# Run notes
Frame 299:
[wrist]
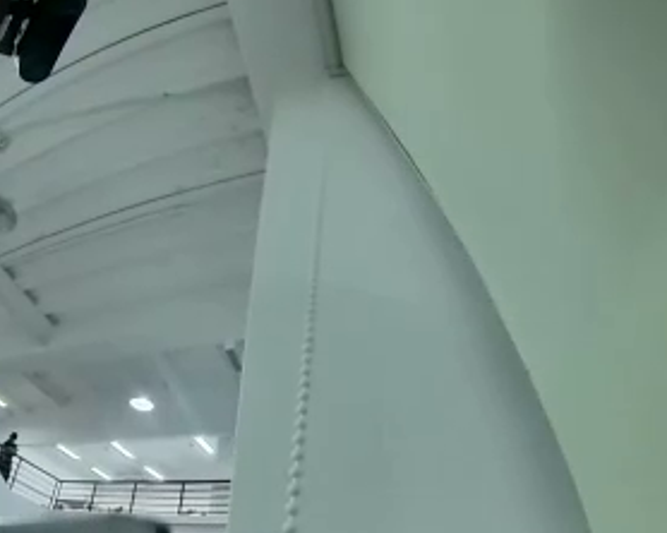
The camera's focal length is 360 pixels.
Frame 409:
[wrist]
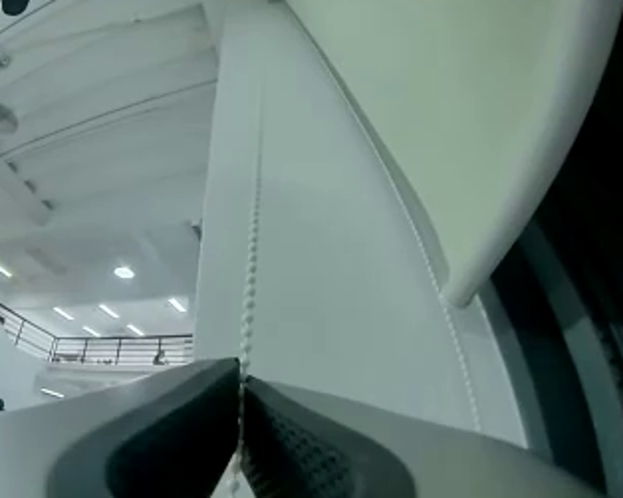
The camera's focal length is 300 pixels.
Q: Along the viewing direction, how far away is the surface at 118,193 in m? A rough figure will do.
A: 1.8 m
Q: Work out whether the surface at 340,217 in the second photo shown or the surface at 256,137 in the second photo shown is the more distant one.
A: the surface at 256,137 in the second photo shown
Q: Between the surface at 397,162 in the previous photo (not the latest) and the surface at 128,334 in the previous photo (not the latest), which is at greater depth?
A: the surface at 128,334 in the previous photo (not the latest)
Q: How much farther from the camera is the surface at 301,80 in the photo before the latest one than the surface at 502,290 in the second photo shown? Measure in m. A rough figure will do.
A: 0.9 m
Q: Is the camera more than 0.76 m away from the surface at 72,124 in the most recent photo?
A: yes
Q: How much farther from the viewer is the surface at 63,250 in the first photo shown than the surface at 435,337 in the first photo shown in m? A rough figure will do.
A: 1.3 m
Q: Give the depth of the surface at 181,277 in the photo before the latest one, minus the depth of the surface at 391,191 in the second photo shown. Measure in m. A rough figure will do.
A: 1.5 m
